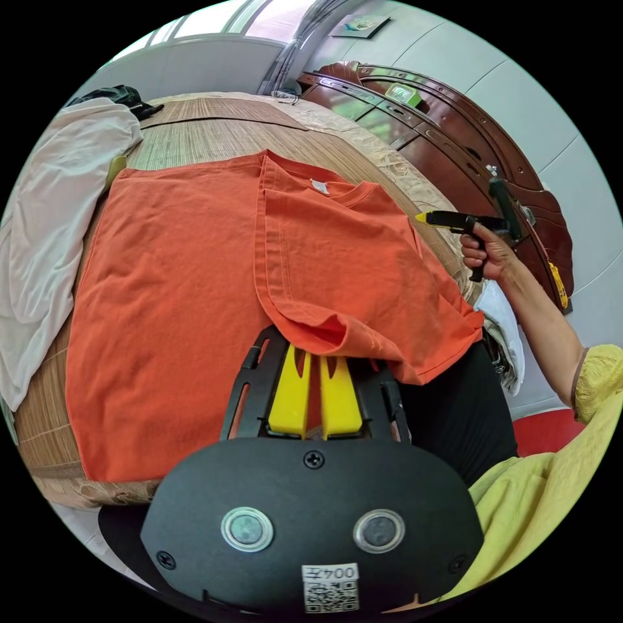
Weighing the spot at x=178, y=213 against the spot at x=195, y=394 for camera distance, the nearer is the spot at x=195, y=394.
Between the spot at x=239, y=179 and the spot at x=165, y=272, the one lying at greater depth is the spot at x=239, y=179.
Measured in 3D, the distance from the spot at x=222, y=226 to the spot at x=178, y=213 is 6.4 centimetres.
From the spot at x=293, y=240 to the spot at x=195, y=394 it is 17.9 centimetres.
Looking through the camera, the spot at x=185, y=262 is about 14.6 centimetres away.
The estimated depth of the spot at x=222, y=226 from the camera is 17.7 centimetres.
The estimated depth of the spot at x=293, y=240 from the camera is 19.6 centimetres.
